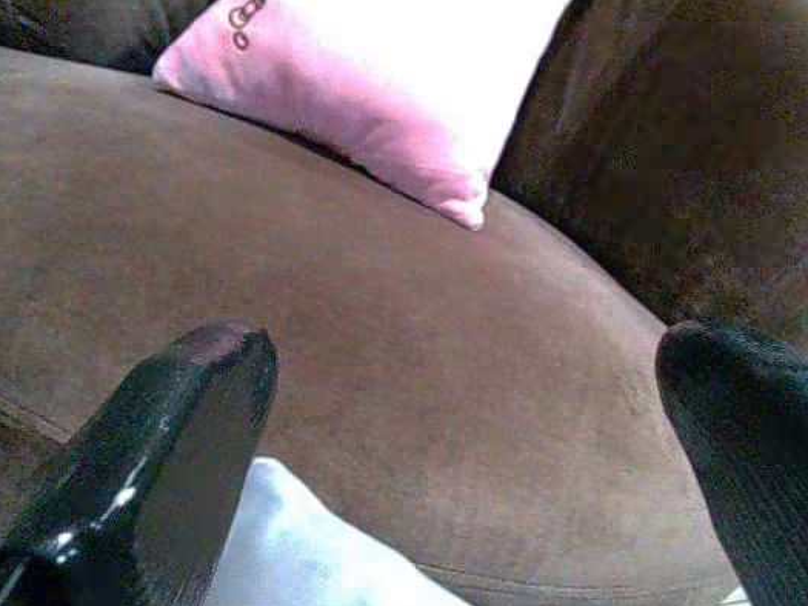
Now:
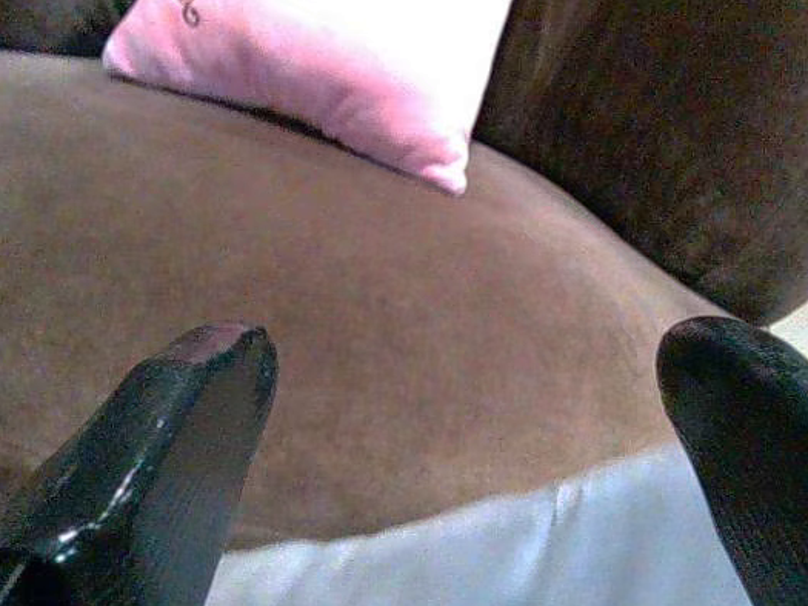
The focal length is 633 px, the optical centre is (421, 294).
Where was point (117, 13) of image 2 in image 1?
[171, 36]
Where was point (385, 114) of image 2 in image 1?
[412, 147]
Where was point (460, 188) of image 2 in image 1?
[477, 224]
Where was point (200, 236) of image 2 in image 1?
[228, 234]
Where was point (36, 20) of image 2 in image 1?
[96, 35]
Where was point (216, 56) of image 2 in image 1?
[259, 78]
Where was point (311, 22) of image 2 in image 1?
[352, 55]
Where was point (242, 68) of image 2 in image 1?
[282, 92]
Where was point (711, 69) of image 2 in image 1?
[725, 138]
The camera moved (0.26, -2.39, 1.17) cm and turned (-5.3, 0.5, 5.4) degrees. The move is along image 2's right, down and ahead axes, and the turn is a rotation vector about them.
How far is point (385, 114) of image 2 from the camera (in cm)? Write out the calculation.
In image 1: (412, 147)
Lens distortion: small
With the camera's turn undone = (412, 147) rotated by (5.3, -0.5, -5.4) degrees = (389, 86)
Shift in y = 86 - 114 = -28 px
Pixels from centre = 86 - 294 = -208 px
Depth = (focal length * move down - pixels from centre * move ahead) / shift = (633 * (-2.39) - (-208) * 1.17) / (-28) = (-1512.87 - (-243.36)) / (-28) = -1269.51 / (-28) = 45.3 cm
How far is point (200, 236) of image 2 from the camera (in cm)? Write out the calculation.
In image 1: (228, 234)
Lens distortion: small
With the camera's turn undone = (228, 234) rotated by (5.3, -0.5, -5.4) degrees = (212, 193)
Shift in y = 193 - 236 = -43 px
Pixels from centre = 193 - 294 = -101 px
Depth = (focal length * move down - pixels from centre * move ahead) / shift = (633 * (-2.39) - (-101) * 1.17) / (-43) = (-1512.87 - (-118.17)) / (-43) = -1394.7 / (-43) = 32.4 cm
